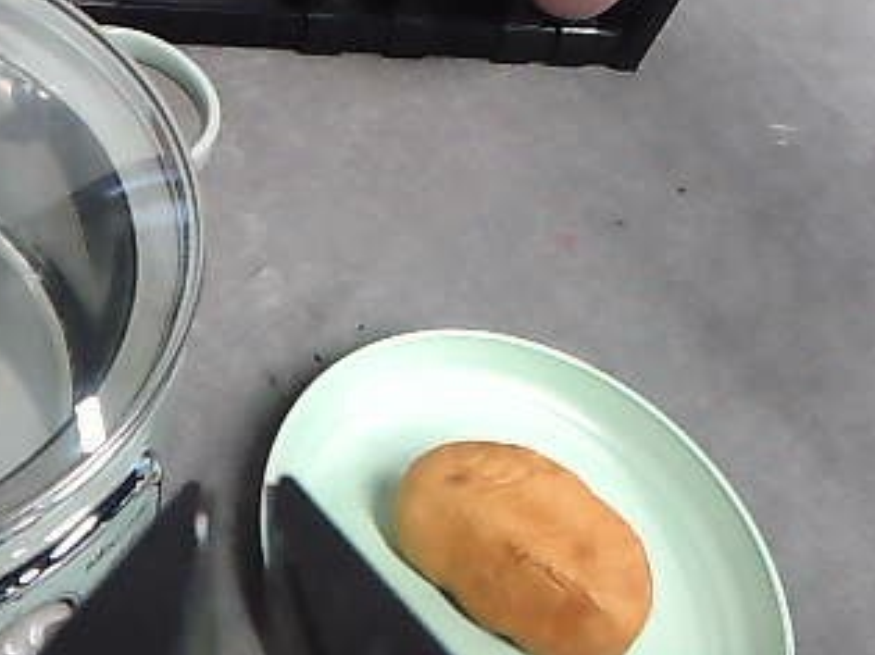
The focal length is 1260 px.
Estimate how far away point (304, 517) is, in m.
0.114
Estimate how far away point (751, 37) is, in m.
0.787
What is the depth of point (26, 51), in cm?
42.2
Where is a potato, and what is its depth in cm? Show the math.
Pixel: (545, 567)
Endpoints: (467, 614), (585, 485)
Apparent span = sqrt((585 - 467)^2 + (614 - 485)^2) = 175 px
Actual span: about 6.3 cm
Distance from the camera = focal length * actual span / apparent span = 1260 * 6.3 / 175 = 45.4 cm
